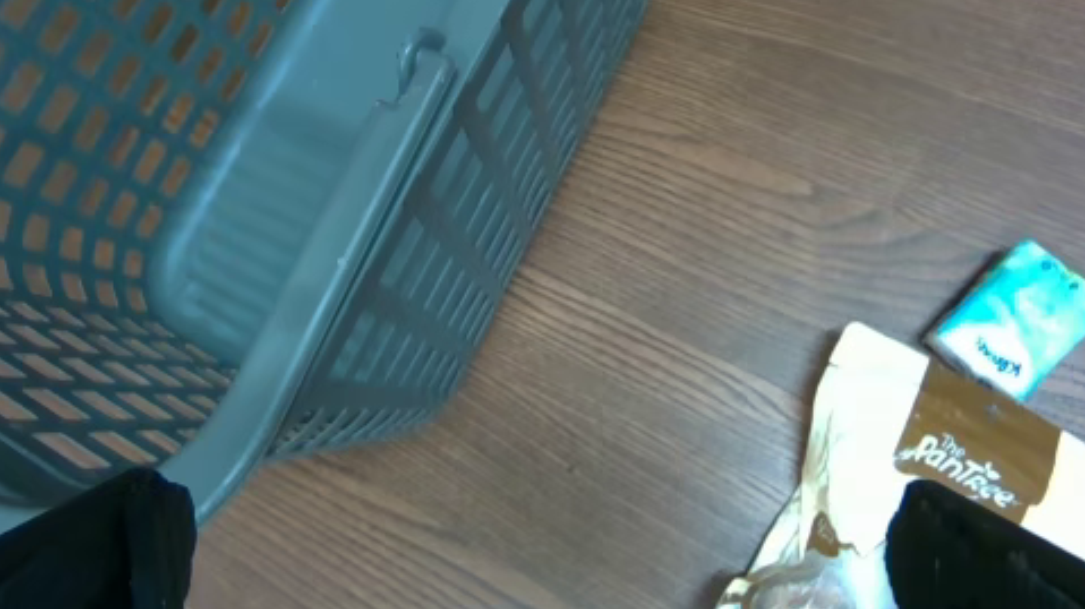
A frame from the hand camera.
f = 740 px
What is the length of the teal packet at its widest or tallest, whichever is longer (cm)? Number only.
7

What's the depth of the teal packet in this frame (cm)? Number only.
38

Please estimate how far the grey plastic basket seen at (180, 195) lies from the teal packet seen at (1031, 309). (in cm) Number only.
51

